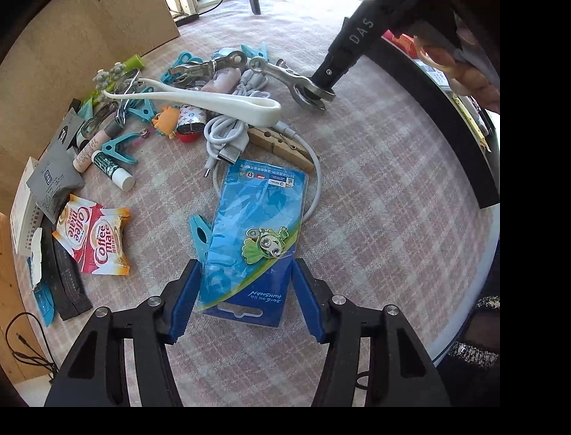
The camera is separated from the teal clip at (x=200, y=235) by 13.2 cm.
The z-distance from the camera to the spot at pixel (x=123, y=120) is 14.2 cm.
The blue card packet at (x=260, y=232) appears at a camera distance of 11.8 cm.
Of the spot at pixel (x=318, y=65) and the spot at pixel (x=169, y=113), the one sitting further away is the spot at pixel (x=318, y=65).
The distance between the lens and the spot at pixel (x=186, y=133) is 13.2 cm.
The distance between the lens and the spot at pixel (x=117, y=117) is 13.0 cm.
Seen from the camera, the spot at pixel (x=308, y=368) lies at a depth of 11.1 cm.
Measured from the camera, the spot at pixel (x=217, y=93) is 13.0 cm away.
